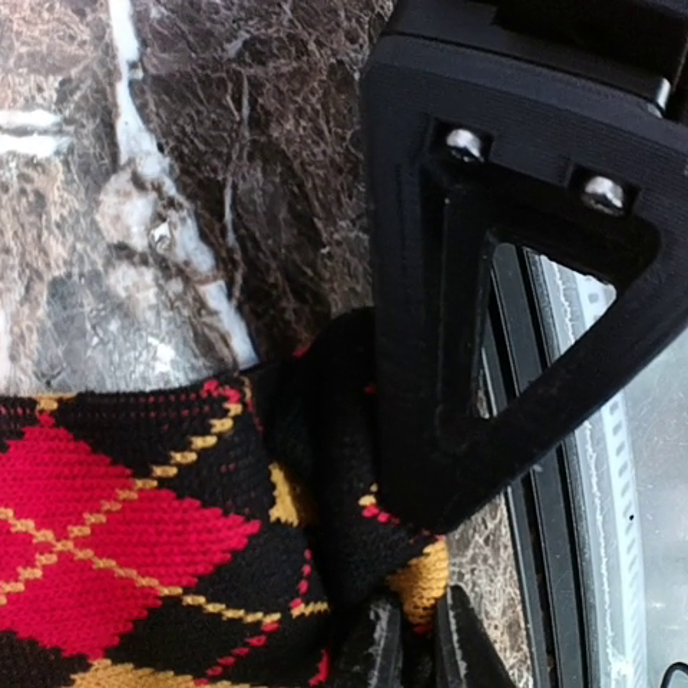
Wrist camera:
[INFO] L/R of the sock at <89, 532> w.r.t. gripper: left
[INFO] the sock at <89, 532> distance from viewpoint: 0.055 meters
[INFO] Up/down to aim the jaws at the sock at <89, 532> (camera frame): up
